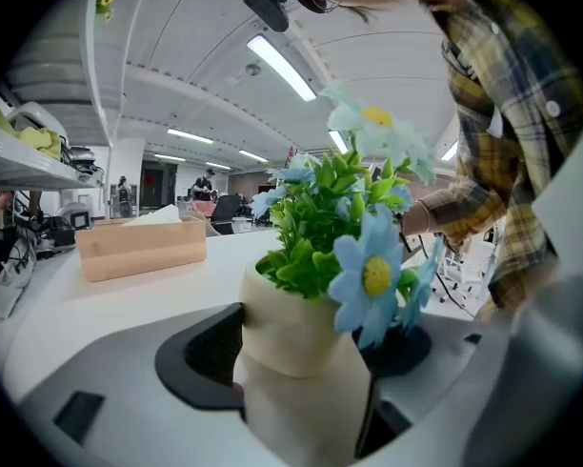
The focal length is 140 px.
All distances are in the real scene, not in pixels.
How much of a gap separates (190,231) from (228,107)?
337.9 centimetres

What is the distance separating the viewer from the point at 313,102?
2.098 metres

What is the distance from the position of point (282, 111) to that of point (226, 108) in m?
1.157

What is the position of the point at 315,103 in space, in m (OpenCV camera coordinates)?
(0.439, -2.424, 2.111)

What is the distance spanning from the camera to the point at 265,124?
9.943 ft

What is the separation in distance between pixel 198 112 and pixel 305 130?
2590 mm

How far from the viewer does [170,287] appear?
168 millimetres

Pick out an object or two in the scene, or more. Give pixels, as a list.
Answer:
- flower pot [290,317]

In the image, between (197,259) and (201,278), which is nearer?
(201,278)

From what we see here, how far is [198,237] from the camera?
25.7 centimetres

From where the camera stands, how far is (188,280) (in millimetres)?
194

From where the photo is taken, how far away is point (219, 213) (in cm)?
191.3

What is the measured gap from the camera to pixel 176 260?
22.6 cm

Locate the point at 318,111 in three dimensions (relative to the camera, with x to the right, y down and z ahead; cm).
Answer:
(53.8, -246.6, 237.2)

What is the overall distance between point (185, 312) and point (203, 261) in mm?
148

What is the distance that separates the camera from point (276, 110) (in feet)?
8.044

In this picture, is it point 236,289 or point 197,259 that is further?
point 197,259
